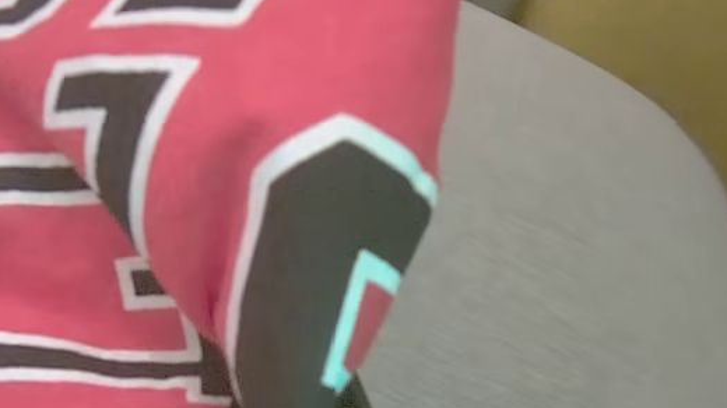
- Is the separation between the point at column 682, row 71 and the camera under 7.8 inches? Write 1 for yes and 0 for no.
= 0
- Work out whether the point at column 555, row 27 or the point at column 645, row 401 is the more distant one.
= point at column 555, row 27
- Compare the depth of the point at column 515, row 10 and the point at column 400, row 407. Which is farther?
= point at column 515, row 10
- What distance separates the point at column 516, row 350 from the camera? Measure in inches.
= 10.4
